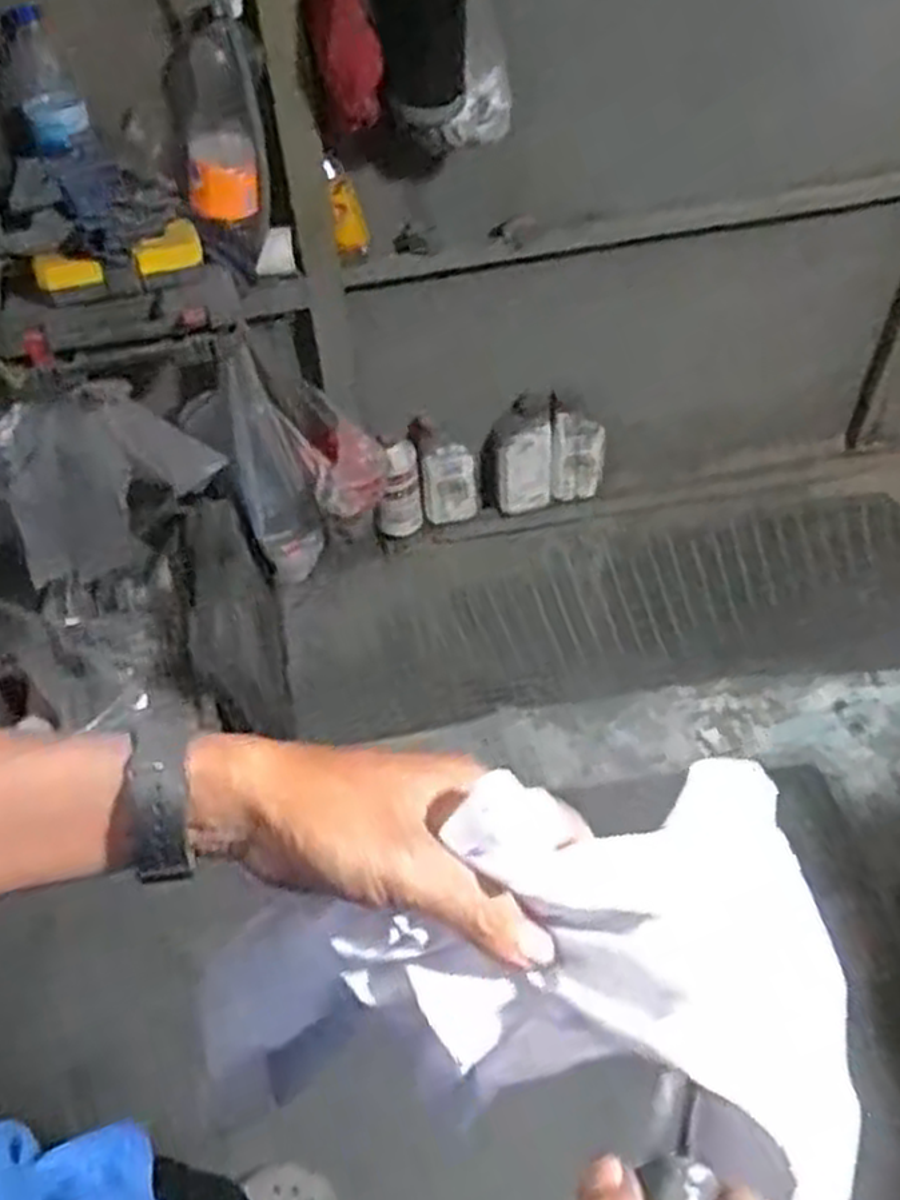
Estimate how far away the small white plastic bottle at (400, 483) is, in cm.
167.7
